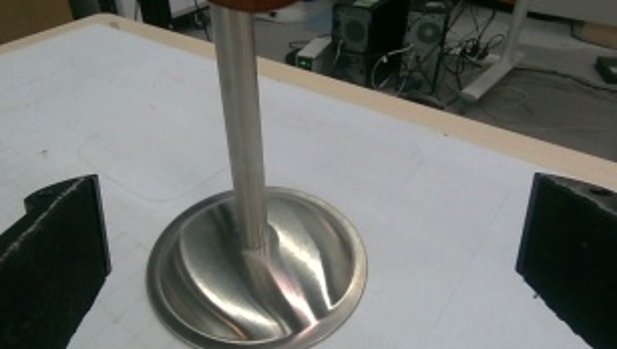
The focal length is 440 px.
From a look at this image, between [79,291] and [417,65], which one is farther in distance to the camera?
[417,65]

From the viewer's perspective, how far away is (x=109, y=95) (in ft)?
1.601

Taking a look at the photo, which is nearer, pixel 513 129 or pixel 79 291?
pixel 79 291

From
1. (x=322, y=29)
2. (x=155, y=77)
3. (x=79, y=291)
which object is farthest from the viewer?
(x=322, y=29)

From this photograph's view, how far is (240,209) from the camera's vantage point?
26.5cm

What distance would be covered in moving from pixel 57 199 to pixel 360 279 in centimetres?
22.7

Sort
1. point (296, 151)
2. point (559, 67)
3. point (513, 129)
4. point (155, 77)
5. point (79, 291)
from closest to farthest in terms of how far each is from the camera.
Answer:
point (79, 291)
point (296, 151)
point (155, 77)
point (513, 129)
point (559, 67)

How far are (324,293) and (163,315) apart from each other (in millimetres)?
97

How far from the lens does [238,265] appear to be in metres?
0.280

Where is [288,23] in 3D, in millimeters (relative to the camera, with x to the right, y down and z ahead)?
(-128, -926, 2662)

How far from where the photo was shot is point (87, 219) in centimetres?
7.9

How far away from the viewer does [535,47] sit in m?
2.220

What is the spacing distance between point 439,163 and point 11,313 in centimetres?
35.7

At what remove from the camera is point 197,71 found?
0.537 m

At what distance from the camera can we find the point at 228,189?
0.350 meters

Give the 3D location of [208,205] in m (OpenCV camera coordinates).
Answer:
(-0.078, 0.024, 0.332)

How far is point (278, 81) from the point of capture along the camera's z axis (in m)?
0.510

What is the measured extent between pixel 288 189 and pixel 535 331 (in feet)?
0.600

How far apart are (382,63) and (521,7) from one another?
21.89 inches

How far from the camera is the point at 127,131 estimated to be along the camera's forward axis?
0.423 m

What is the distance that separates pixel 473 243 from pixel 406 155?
107 millimetres

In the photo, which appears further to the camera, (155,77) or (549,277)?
(155,77)

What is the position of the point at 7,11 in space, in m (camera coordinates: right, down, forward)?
(-1.282, -0.699, 1.728)
